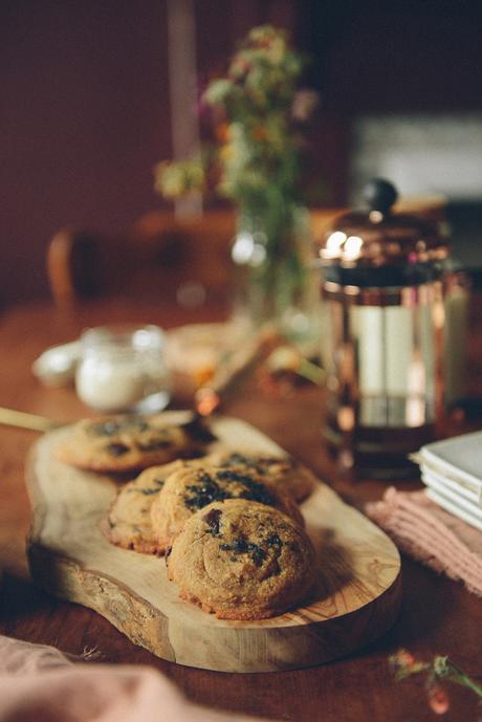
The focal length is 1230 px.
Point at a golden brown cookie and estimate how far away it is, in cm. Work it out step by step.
Pixel: (132, 443)
Endpoints: (55, 450), (214, 437)
Span in pixels = √((214 − 55)² + (450 − 437)²) = 160 px
Real span ≈ 10.2 cm
Distance = focal length × real span / span in pixels = 1230 × 10.2 / 160 = 78.4 cm
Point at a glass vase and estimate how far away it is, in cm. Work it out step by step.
Pixel: (276, 270)
Endpoints: (265, 209), (290, 340)
Span in pixels = √((290 − 265)² + (340 − 209)²) = 133 px
Real span ≈ 11.4 cm
Distance = focal length × real span / span in pixels = 1230 × 11.4 / 133 = 105.4 cm
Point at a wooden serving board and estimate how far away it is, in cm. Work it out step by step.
Pixel: (181, 622)
Endpoints: (30, 534), (395, 613)
Span in pixels = √((395 − 30)² + (613 − 534)²) = 373 px
Real span ≈ 19.6 cm
Distance = focal length × real span / span in pixels = 1230 × 19.6 / 373 = 64.6 cm
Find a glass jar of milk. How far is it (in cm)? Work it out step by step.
Pixel: (123, 369)
Endpoints: (82, 354), (168, 386)
Span in pixels = √((168 − 82)² + (386 − 354)²) = 92 px
Real span ≈ 7.0 cm
Distance = focal length × real span / span in pixels = 1230 × 7.0 / 92 = 93.6 cm
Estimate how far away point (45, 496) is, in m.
0.758
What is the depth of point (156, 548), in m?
0.670
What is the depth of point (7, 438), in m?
0.900
